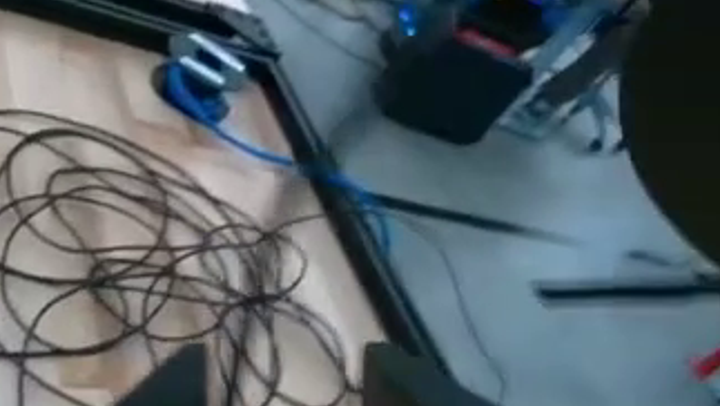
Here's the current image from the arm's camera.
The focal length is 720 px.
depth separation the spot at pixel (x=451, y=311) to the spot at pixel (x=444, y=103) - 75 cm
estimated depth of the spot at pixel (x=275, y=324) - 42 cm
the spot at pixel (x=290, y=159) observed depth - 55 cm
closest between the spot at pixel (x=678, y=172) and the spot at pixel (x=529, y=259) - the spot at pixel (x=678, y=172)
sensor-to-spot at pixel (x=522, y=284) distance - 249 cm
